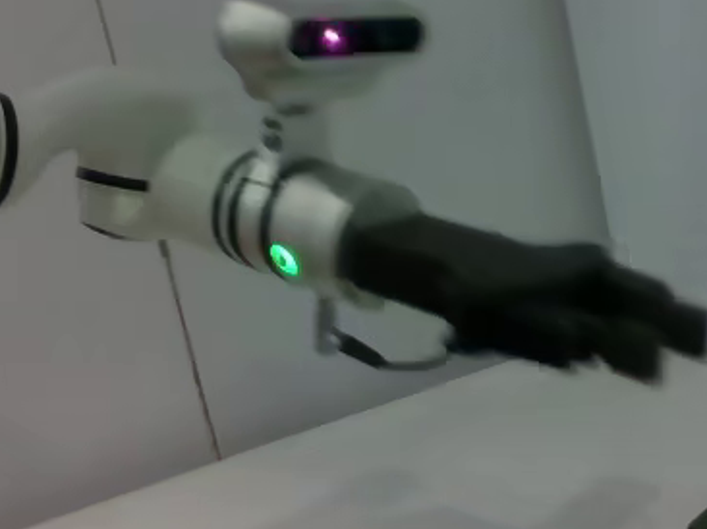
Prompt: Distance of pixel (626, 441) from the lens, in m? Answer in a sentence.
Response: From the lens, pixel (626, 441) is about 0.815 m away.

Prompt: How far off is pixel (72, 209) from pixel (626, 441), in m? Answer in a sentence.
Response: Going straight from pixel (626, 441) to pixel (72, 209) covers 0.447 m.

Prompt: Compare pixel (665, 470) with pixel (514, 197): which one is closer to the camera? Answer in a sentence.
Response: The nearer to the camera, of pixel (665, 470) and pixel (514, 197), is pixel (665, 470).

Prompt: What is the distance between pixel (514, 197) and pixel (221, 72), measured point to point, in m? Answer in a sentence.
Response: A straight line from pixel (514, 197) to pixel (221, 72) would be 0.283 m long.

